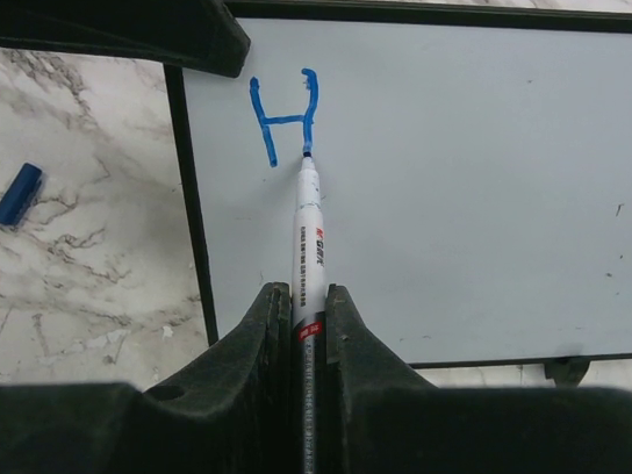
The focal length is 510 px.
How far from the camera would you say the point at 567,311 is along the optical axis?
0.908ft

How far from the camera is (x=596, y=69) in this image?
17.4 centimetres

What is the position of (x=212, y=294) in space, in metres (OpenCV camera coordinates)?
(-0.050, 0.028, 0.243)

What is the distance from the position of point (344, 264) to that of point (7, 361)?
0.214m

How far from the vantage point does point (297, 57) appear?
0.164 metres

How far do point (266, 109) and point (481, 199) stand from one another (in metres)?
0.099

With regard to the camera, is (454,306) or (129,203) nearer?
(454,306)

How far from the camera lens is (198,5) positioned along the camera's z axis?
14.2 centimetres

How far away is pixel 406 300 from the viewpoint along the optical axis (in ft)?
0.846

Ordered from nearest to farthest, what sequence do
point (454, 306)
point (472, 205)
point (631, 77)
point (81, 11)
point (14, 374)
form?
point (81, 11), point (631, 77), point (472, 205), point (454, 306), point (14, 374)

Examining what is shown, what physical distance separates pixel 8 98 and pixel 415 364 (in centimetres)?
31.0

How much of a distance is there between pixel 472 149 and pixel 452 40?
47 millimetres

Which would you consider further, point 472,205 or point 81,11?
point 472,205

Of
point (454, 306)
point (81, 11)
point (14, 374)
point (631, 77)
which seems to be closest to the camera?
point (81, 11)

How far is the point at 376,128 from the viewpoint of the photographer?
7.25 inches

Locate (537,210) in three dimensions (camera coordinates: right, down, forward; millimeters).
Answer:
(98, -12, 220)

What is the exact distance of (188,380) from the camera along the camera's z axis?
78mm

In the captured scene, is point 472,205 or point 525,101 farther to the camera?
point 472,205

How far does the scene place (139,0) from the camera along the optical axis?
13.9cm

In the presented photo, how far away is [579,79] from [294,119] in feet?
0.337

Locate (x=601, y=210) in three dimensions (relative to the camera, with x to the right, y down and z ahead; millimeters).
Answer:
(129, -12, 223)

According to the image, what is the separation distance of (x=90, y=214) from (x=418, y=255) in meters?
0.211

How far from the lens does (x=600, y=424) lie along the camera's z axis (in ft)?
0.102
